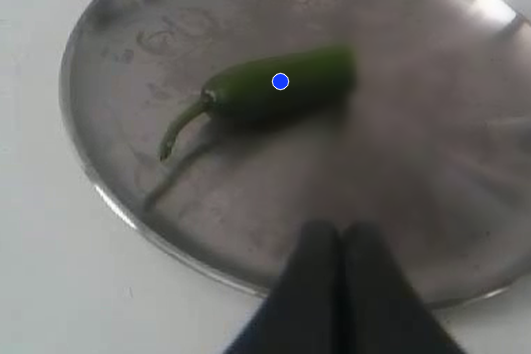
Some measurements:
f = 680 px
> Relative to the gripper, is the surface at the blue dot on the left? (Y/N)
Y
